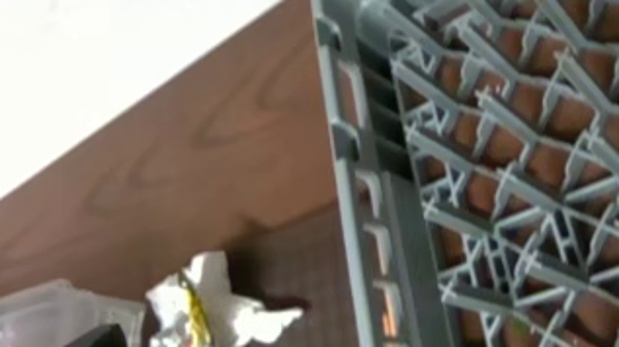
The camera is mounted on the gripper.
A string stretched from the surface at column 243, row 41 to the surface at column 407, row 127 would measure 0.279 m.
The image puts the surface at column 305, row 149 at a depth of 0.593 m.
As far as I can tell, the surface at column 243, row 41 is 0.704 m from the camera.
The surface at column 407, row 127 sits 0.493 m from the camera.
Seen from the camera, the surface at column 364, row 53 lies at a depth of 0.505 m.
